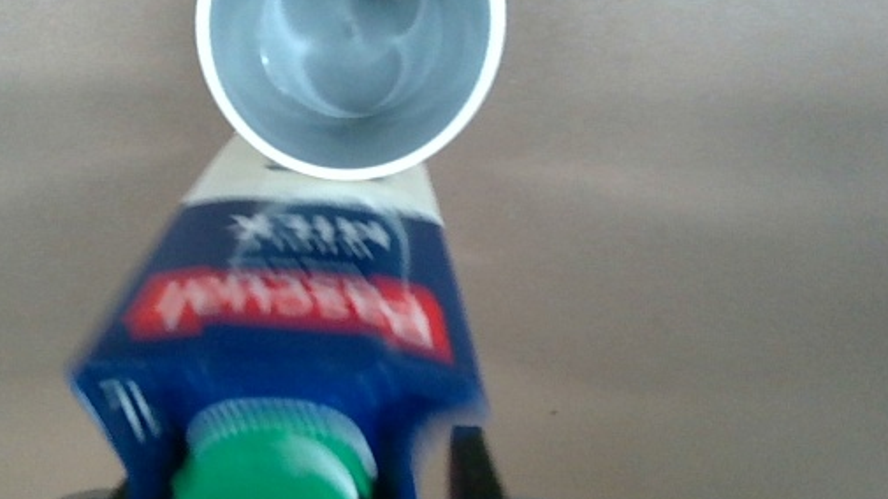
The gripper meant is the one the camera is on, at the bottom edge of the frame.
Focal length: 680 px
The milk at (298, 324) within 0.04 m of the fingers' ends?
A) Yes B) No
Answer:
B)
